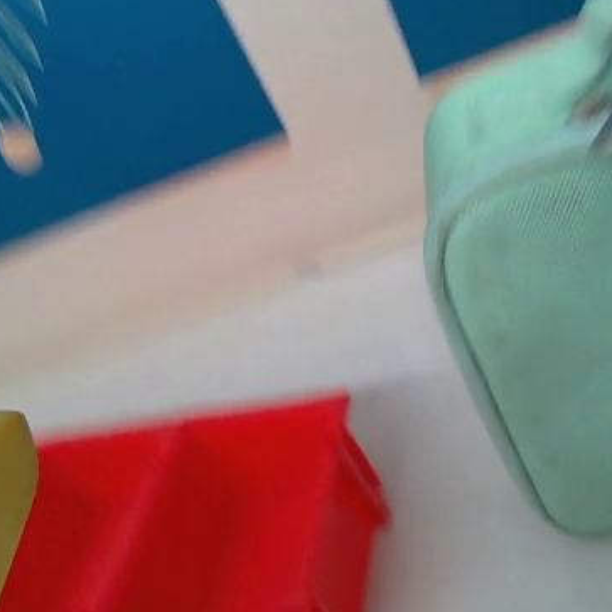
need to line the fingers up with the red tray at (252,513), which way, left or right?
left

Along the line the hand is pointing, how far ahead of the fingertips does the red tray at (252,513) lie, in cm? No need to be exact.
23

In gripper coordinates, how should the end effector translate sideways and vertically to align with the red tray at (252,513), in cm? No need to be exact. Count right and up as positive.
(-7, -30)

